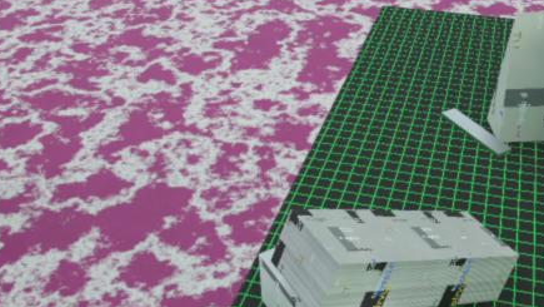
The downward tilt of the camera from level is 35 degrees.
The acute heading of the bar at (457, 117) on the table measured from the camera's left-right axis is 64 degrees.
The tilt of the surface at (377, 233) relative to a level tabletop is 24 degrees.
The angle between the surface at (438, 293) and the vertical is 0 degrees.
